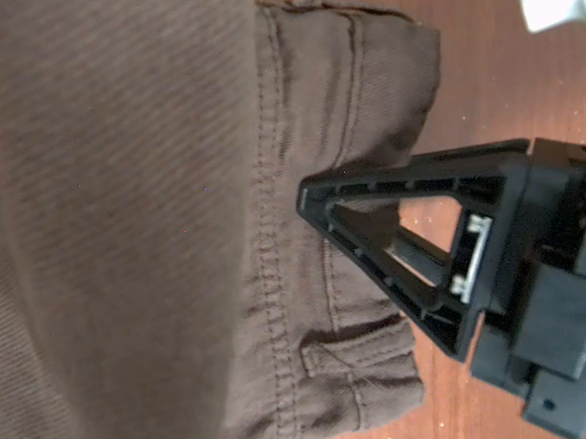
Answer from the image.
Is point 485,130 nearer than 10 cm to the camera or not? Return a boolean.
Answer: False
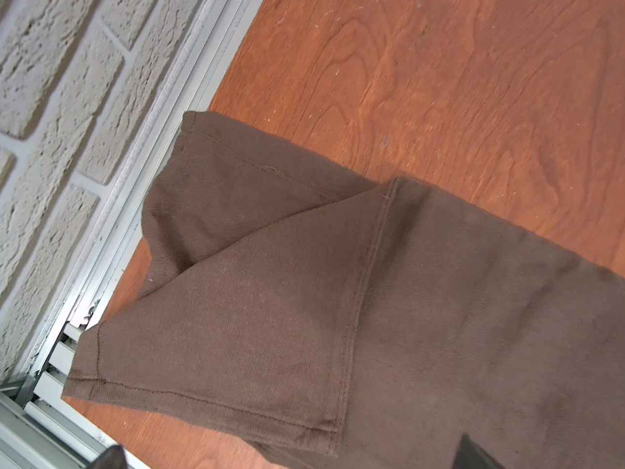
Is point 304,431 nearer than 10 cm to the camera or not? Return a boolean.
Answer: False
